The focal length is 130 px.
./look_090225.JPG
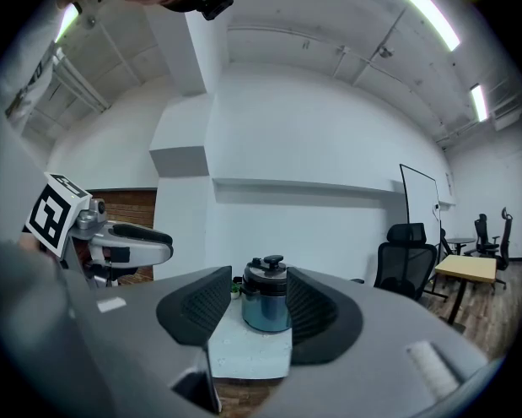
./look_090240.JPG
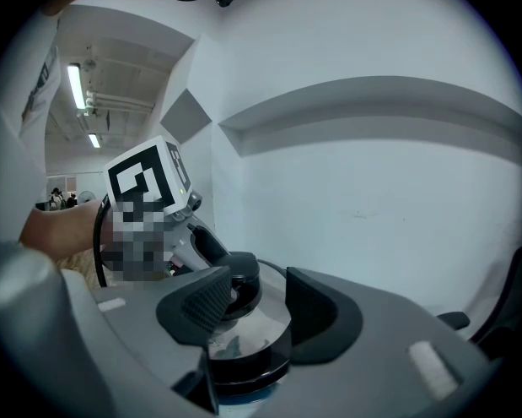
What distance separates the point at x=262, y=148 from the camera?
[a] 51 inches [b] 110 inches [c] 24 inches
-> c
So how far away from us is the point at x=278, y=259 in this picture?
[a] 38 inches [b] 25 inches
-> b
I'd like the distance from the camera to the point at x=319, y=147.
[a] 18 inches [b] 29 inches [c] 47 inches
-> a
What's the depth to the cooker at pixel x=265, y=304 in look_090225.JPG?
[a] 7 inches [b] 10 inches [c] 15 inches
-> c
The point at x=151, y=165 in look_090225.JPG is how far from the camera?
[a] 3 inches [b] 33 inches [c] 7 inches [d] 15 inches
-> b
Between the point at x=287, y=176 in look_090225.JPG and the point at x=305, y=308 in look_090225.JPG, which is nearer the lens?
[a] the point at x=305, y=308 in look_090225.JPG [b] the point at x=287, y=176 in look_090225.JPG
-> a
